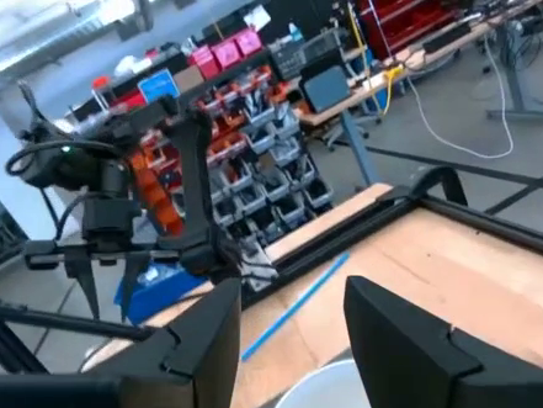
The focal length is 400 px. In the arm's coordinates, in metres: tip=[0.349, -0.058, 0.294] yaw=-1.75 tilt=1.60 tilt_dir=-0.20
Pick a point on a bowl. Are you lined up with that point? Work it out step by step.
Bowl: at (331, 395)
Spot straight below the gripper: below the picture
Error right in the picture ≈ -0.052 m
Error up in the picture ≈ 0.218 m
Picture right, in the arm's axes = (cos(yaw), sin(yaw)) = (cos(-1.75), sin(-1.75)) = (-0.178, -0.984)
Picture up, in the arm's axes = (-sin(yaw), cos(yaw)) = (0.984, -0.178)
Move = error right * picture right + error up * picture up = -0.052 * (-0.178, -0.984) + 0.218 * (0.984, -0.178) = (0.224, 0.012) m
New position = tip + move = (0.349, -0.058) + (0.224, 0.012) = (0.573, -0.046) m
Distance to move = sqrt(0.224^2 + 0.012^2) = 0.224 m
Lined up (within 0.02 m)? 0.224 >= 0.02, so no
